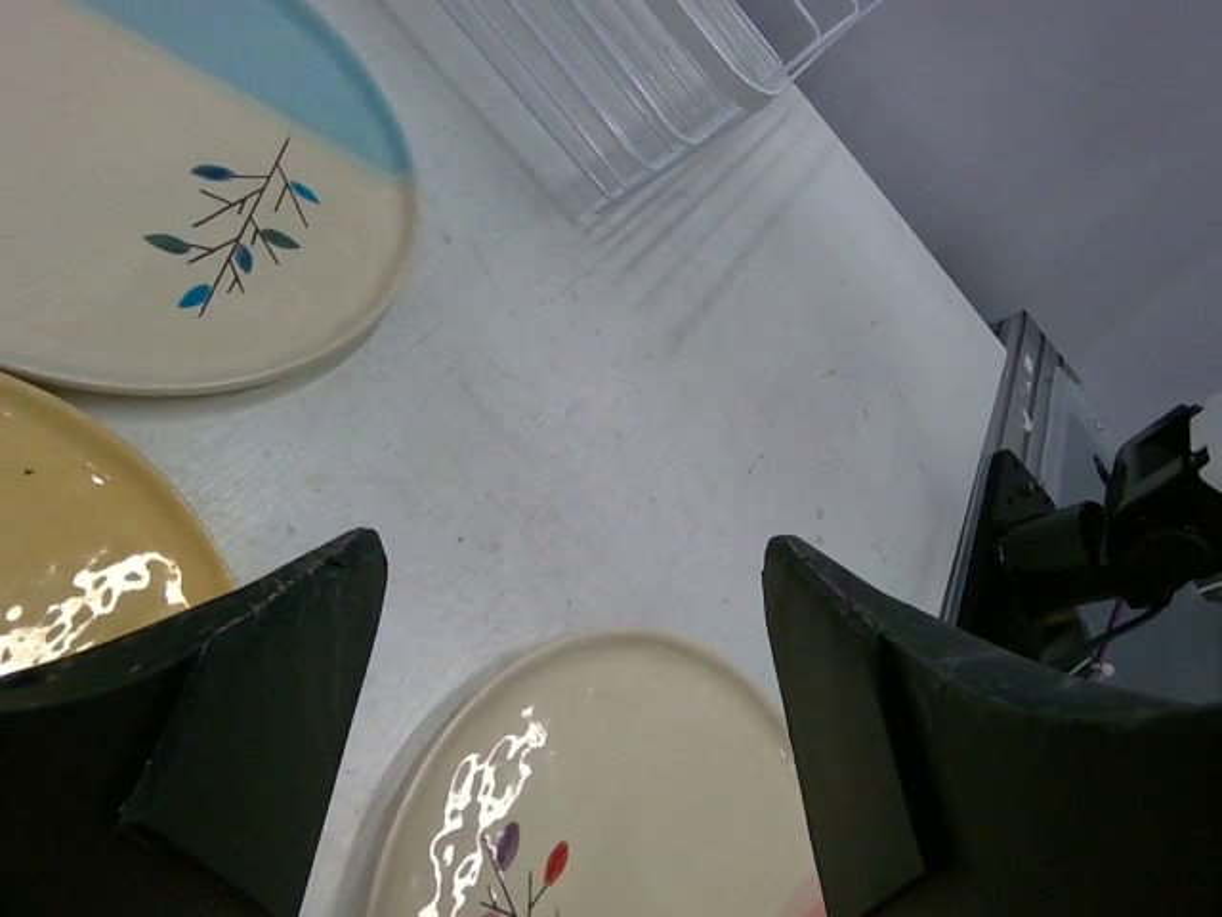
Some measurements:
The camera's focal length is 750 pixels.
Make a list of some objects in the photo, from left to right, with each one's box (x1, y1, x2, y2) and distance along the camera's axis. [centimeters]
cream plate: [0, 374, 233, 676]; 21.4 cm
cream plate: [0, 0, 416, 394]; 27.4 cm
cream plate: [369, 632, 823, 917]; 28.6 cm

